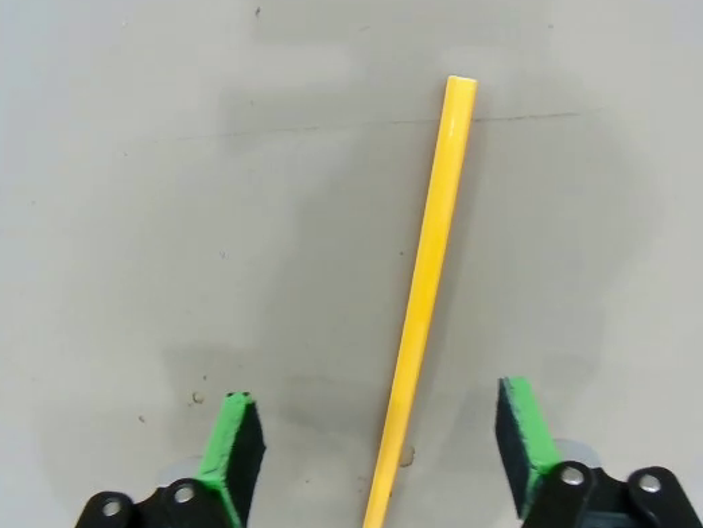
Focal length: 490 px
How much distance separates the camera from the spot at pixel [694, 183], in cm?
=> 12.9 cm, roughly.
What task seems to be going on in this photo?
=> picking up a yellow stick
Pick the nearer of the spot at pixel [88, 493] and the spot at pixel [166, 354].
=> The closer one is the spot at pixel [166, 354].
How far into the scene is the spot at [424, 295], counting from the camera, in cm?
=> Roughly 13.6 cm.
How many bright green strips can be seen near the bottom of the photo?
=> two
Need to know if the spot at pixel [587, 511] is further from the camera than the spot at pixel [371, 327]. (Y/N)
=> N
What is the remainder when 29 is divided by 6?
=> The remainder is 5.
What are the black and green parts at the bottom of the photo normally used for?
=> They are gripper fingers used for grasping and holding objects.
